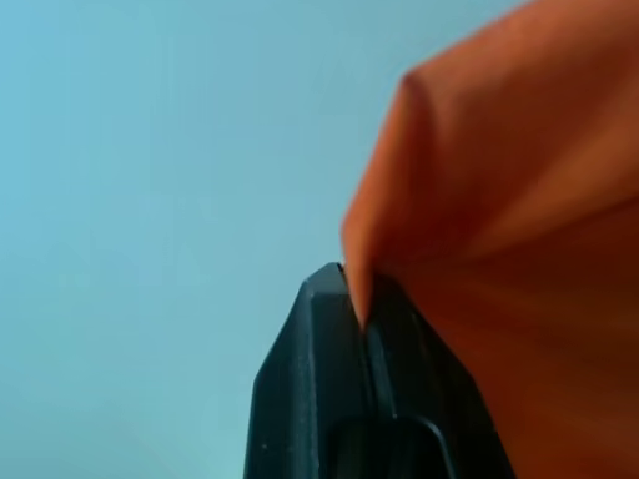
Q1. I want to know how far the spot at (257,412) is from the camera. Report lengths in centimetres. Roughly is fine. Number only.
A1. 6

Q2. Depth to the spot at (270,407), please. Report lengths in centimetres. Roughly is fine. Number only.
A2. 6

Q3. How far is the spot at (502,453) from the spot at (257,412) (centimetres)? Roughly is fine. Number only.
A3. 3

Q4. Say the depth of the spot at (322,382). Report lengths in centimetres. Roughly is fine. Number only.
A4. 6

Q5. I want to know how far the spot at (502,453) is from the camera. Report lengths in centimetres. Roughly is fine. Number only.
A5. 6

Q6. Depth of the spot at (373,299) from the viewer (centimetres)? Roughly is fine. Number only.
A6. 8

